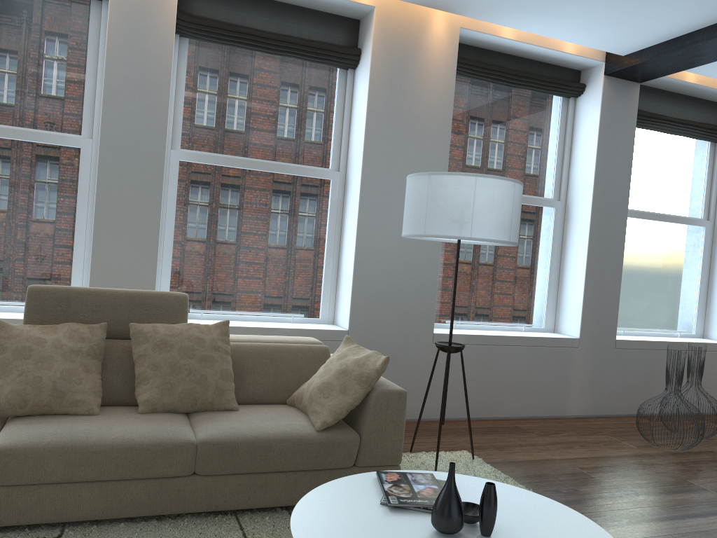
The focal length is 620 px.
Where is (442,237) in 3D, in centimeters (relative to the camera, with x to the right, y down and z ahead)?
(46, -18, 345)

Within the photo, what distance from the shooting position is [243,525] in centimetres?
270

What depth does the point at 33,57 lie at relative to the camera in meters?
4.01

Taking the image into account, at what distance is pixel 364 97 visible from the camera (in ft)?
14.8

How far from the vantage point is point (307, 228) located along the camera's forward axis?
4.69 meters

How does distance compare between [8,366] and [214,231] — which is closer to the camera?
[8,366]

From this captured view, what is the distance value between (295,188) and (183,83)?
1.07 meters

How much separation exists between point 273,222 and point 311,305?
27.1 inches

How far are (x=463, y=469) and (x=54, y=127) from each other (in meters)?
3.38

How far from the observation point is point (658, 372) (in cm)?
559

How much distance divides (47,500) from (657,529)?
9.23 ft

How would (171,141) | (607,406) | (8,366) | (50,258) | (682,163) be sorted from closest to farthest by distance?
(8,366)
(50,258)
(171,141)
(607,406)
(682,163)

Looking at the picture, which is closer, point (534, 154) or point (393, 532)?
point (393, 532)

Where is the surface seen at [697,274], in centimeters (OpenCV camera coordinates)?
(336, 5, 616)

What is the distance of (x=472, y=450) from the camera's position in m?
3.85

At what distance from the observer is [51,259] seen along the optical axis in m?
4.08

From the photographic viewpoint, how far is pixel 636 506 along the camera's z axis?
3349 mm

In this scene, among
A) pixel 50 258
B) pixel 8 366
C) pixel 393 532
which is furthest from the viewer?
pixel 50 258

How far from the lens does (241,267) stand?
4525 millimetres

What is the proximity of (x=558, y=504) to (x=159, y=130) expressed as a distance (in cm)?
315

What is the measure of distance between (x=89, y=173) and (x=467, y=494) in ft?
10.6

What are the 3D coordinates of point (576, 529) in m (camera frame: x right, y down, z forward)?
(0.70, 0.84, 2.00)
